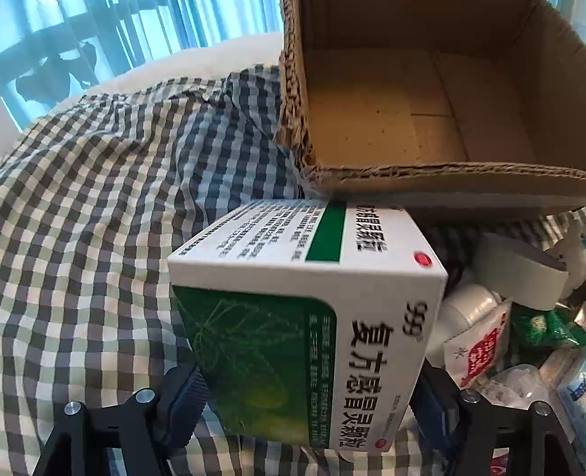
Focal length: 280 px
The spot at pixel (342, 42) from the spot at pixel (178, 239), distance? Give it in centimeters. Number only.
26.0
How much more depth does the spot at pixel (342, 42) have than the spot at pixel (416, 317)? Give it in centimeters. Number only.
18.6
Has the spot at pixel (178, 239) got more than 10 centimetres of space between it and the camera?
Yes.
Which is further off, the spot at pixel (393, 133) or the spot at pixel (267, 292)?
spot at pixel (393, 133)
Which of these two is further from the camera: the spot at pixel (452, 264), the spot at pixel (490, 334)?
spot at pixel (452, 264)
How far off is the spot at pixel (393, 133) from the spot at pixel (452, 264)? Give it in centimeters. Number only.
13.1
